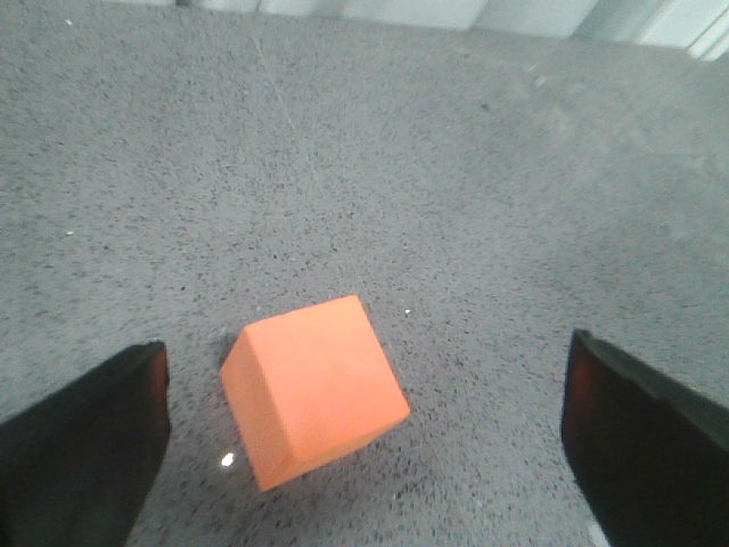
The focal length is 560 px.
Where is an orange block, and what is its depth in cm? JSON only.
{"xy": [312, 390], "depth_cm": 23.6}
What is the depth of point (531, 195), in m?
0.473
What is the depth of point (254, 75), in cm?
42.1
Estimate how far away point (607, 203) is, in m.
0.511
